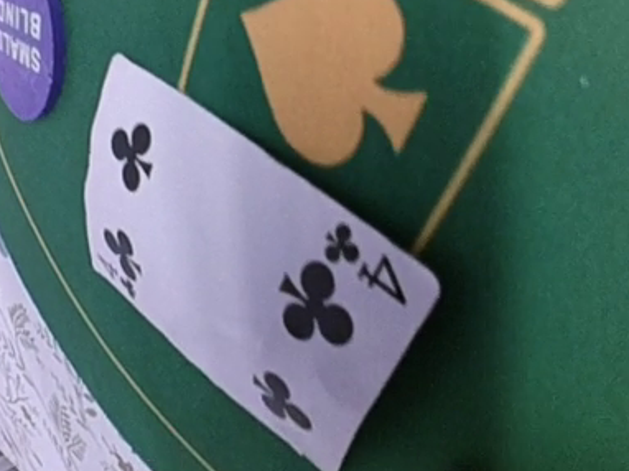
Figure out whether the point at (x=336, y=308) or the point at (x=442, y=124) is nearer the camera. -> The point at (x=442, y=124) is in front.
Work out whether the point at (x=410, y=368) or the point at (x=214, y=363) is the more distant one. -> The point at (x=214, y=363) is further.
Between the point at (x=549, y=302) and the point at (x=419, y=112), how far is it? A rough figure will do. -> My estimate is 3cm.
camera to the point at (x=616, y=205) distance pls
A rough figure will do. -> The depth is 6cm.
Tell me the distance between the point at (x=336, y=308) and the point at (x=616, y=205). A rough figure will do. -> Roughly 5cm in a straight line.
